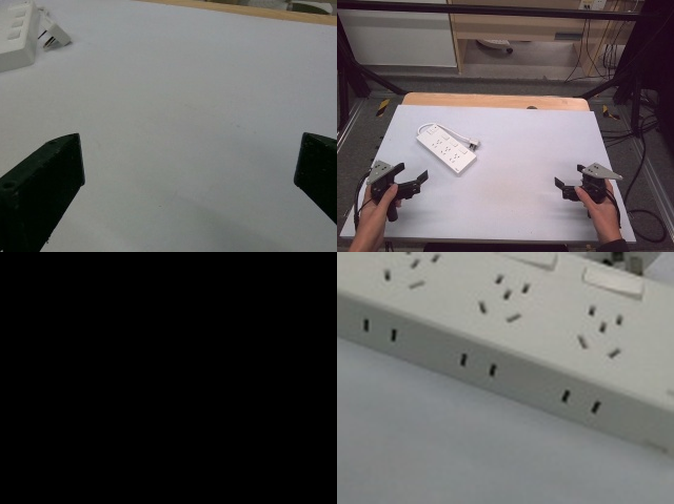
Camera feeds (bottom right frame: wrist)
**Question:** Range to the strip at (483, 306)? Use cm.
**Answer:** Roughly 22.5cm from the viewpoint.

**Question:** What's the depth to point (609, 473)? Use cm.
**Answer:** Maybe 20.9cm.

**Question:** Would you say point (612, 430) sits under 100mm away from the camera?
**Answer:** no

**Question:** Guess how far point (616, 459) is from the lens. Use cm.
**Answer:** I'd estimate 21.5cm.

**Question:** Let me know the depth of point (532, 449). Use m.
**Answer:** 0.209m.

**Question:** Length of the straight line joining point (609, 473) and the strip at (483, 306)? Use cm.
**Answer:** Straight line: 8.5cm.

